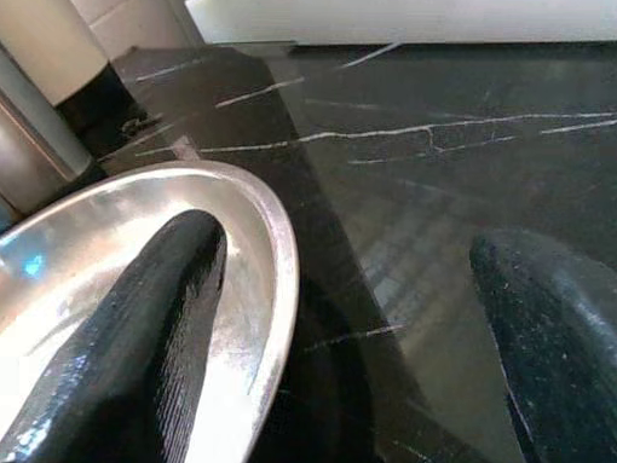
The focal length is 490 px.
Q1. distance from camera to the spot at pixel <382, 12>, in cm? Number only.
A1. 31.8

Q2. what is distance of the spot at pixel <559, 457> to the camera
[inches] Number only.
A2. 2.9

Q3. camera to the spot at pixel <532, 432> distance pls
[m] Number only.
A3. 0.081

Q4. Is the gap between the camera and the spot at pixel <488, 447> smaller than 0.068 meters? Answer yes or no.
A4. no

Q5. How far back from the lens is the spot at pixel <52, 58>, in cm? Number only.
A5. 36.7

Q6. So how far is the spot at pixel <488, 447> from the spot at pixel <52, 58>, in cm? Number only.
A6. 39.6

